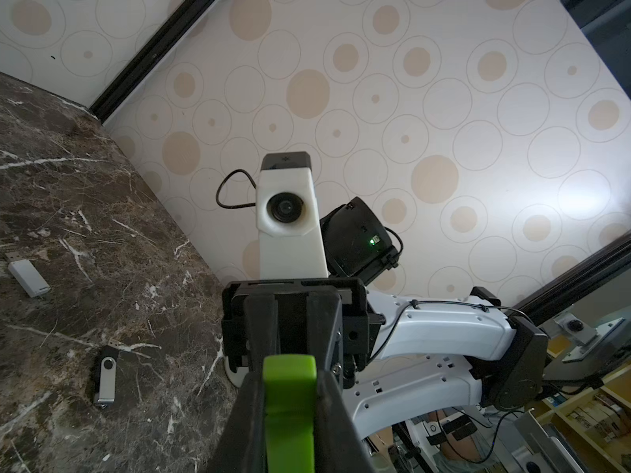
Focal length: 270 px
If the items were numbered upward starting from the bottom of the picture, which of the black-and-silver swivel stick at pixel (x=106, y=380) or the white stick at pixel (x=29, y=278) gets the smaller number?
the black-and-silver swivel stick

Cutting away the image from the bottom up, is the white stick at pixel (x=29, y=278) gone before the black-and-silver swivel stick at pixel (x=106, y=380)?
no

